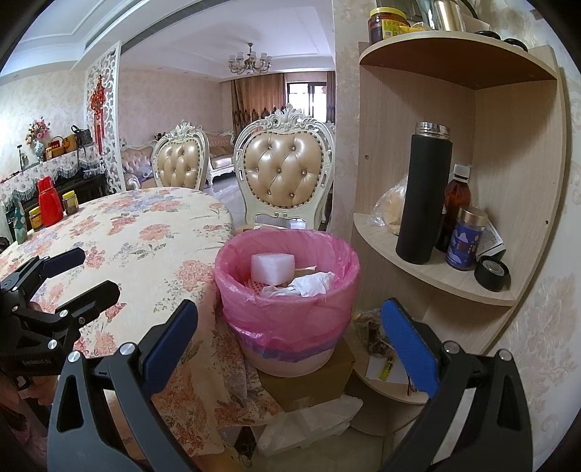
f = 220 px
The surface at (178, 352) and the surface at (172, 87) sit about 4.97 metres from each other.
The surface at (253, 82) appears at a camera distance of 4.66 metres.
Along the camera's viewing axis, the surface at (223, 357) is 0.33 metres out.
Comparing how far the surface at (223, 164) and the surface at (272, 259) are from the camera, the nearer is the surface at (272, 259).
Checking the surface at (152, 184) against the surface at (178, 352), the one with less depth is the surface at (178, 352).
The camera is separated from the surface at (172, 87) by 3.24 metres.
